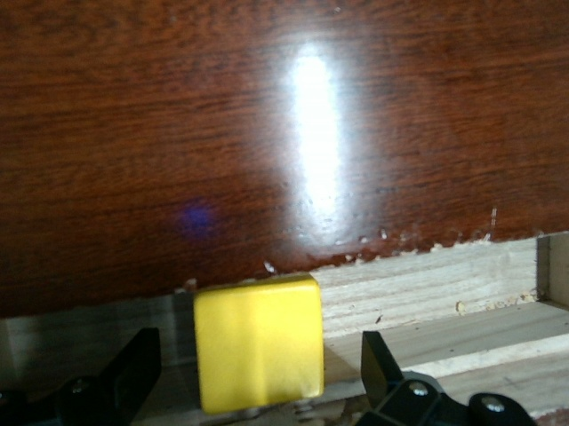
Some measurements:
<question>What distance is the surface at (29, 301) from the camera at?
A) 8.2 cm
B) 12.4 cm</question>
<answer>A)</answer>
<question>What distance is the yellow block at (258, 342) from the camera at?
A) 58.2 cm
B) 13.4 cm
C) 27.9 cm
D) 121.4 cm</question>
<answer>B)</answer>
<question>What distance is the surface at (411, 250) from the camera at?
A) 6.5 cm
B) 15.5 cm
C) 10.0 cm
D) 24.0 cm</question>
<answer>C)</answer>
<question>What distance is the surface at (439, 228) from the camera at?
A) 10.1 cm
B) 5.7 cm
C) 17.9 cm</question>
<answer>A)</answer>
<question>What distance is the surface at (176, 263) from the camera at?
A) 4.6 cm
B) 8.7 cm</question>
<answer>B)</answer>
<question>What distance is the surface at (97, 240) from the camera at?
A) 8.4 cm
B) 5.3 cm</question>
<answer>A)</answer>
